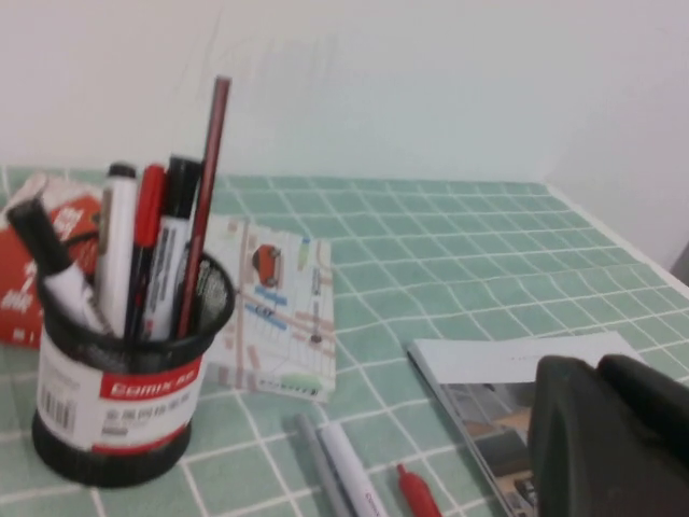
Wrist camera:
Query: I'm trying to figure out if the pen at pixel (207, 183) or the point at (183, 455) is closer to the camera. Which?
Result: The pen at pixel (207, 183).
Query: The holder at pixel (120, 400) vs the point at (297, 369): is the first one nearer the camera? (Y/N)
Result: Y.
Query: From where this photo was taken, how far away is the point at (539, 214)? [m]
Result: 0.844 m.
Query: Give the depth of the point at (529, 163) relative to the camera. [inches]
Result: 34.7 in.
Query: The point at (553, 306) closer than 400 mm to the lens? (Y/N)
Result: N.
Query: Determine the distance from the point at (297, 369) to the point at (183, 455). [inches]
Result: 3.9 in.
